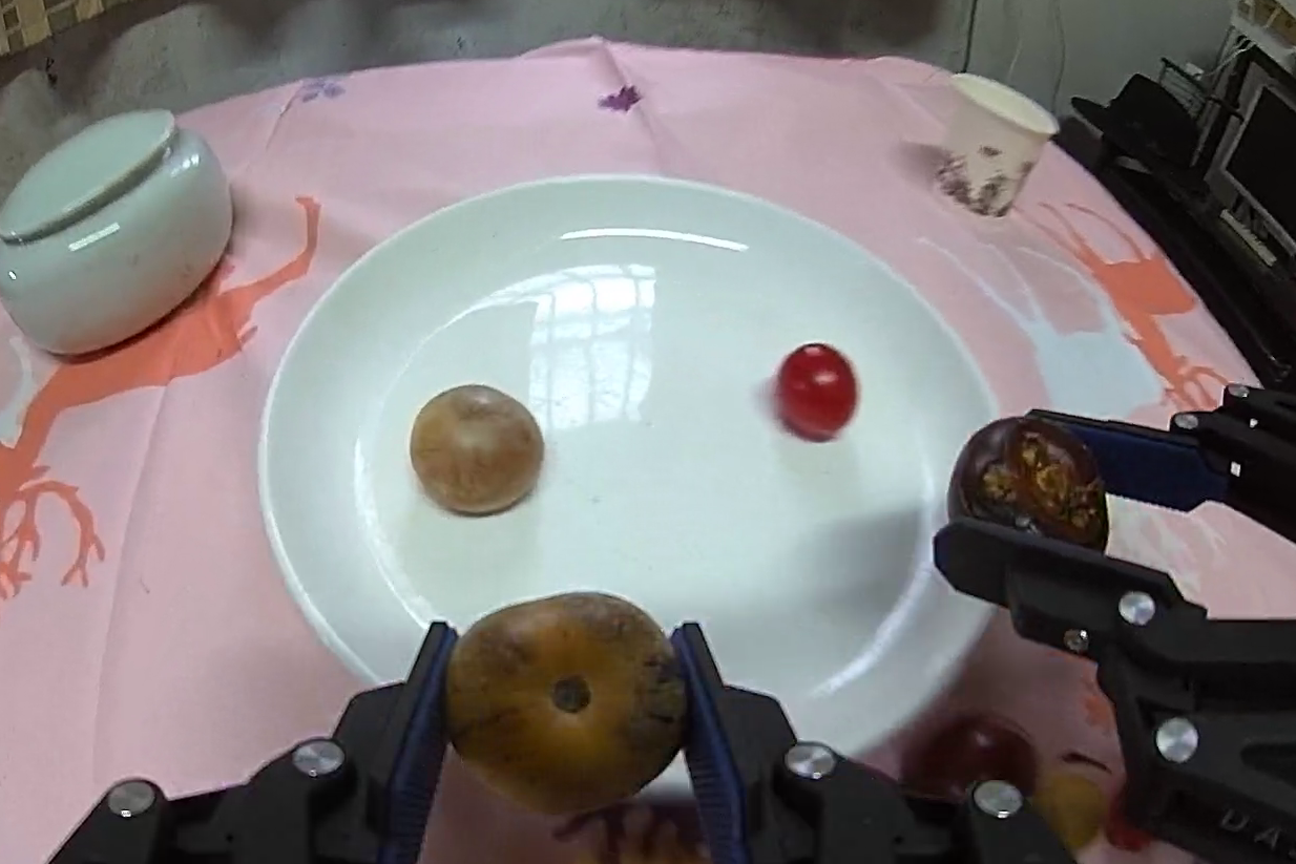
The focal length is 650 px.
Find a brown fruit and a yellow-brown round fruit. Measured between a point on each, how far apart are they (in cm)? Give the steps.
Brown fruit: at (477, 447), depth ~ 18.8 cm
Yellow-brown round fruit: at (564, 694), depth ~ 9.6 cm
Gap in the image plane ~ 4.9 cm
Depth gap = 18.8 - 9.6 = 9.2 cm
Total distance = sqrt(gap in the image plane**2 + depth gap**2) = sqrt(4.9**2 + 9.2**2) = 10.4 cm
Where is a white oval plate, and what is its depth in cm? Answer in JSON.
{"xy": [641, 310], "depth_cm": 25.8}
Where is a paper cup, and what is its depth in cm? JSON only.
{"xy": [996, 134], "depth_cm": 27.1}
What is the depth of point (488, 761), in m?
0.09
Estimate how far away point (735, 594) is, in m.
0.19
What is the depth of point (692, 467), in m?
0.22
